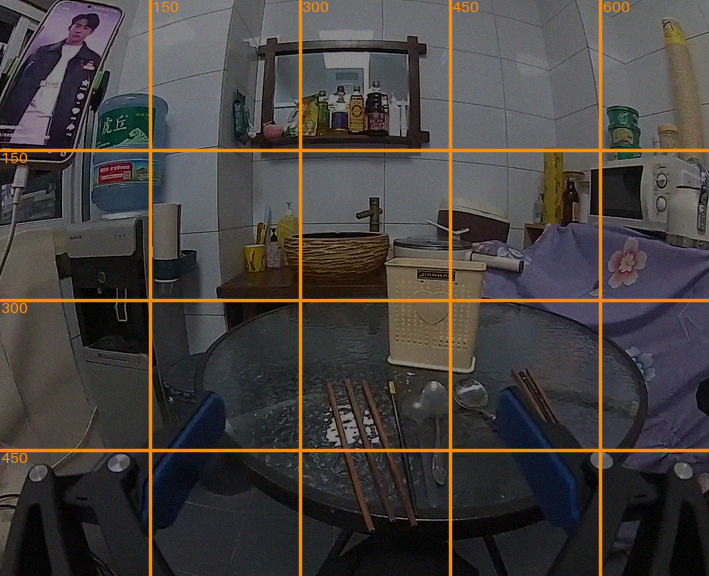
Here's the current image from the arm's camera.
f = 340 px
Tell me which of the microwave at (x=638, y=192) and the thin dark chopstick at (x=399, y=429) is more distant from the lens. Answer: microwave
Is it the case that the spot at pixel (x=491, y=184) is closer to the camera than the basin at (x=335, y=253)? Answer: no
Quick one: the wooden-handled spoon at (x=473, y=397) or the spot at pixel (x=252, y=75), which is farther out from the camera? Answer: spot at pixel (x=252, y=75)
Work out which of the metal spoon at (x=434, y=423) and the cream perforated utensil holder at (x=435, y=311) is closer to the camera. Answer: metal spoon
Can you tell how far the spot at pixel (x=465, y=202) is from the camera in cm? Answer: 129.1
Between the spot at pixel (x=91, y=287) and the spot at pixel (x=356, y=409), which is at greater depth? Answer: spot at pixel (x=91, y=287)
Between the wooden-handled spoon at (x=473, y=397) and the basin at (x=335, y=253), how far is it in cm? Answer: 78.1
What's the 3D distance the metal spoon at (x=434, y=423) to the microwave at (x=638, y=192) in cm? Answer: 107.5
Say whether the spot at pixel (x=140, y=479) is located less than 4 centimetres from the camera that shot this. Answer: no
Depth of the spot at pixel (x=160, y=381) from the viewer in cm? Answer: 94.4
